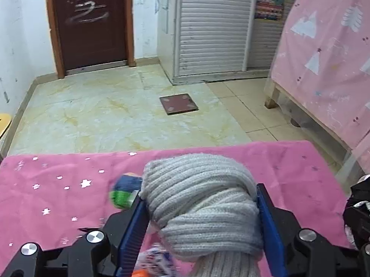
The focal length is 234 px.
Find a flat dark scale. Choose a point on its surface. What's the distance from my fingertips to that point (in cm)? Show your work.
Where the fingertips would meet: at (200, 195), depth ≈ 13.1 cm
Flat dark scale: at (178, 105), depth ≈ 190.0 cm
Forward = object depth − fingertip depth = 190.0 − 13.1 = 176.9 cm
Right of the fingertips ≈ -18.0 cm
Down from the fingertips ≈ -27.9 cm
Straight-line distance = √(forward² + right² + down²) = √(176.9² + (-18.0)² + (-27.9)²) = 180.0 cm
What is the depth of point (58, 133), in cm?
152.2
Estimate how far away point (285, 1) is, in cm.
201.8
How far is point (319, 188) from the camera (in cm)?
33.1
